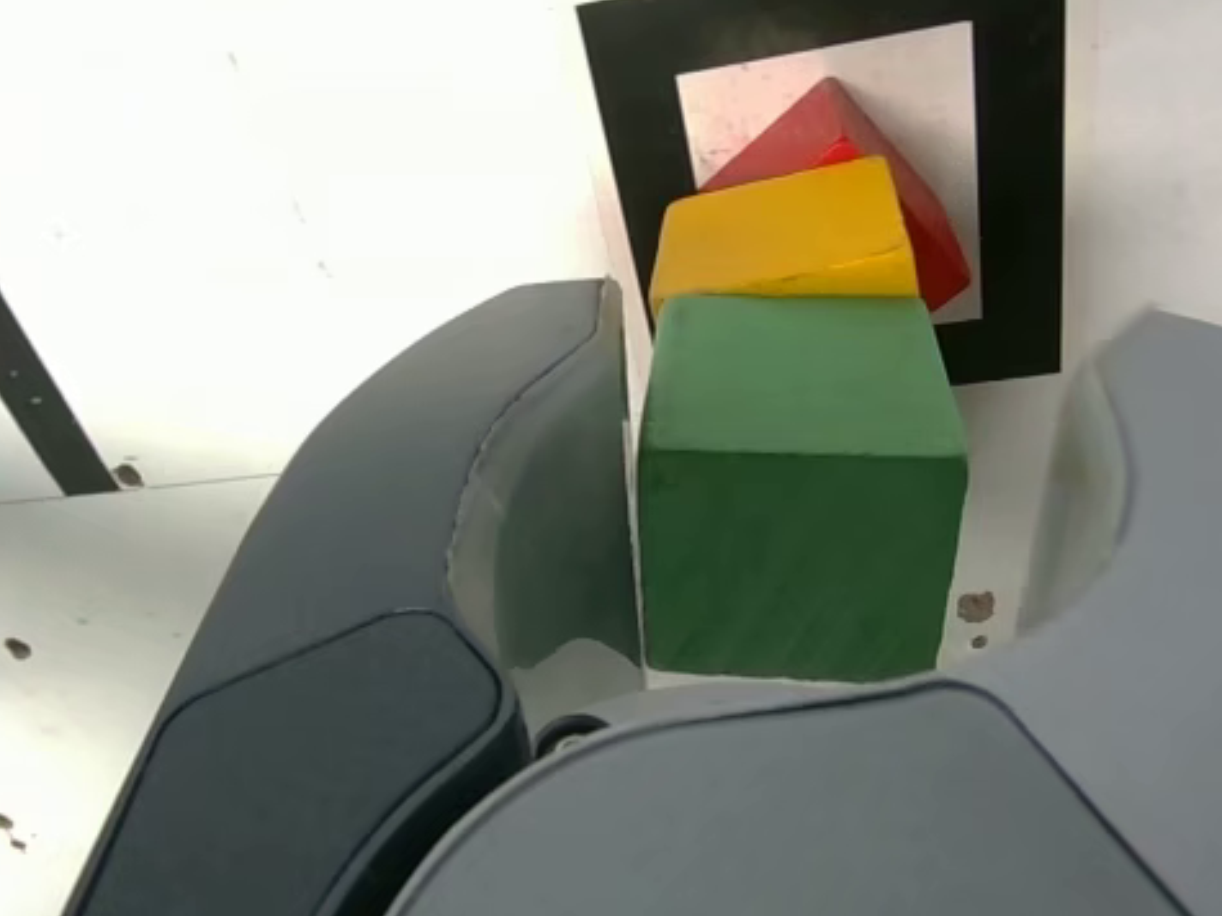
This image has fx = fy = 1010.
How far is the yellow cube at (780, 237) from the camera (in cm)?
15.9
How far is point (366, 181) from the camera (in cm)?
23.8
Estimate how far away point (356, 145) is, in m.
0.233
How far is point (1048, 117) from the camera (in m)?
0.212
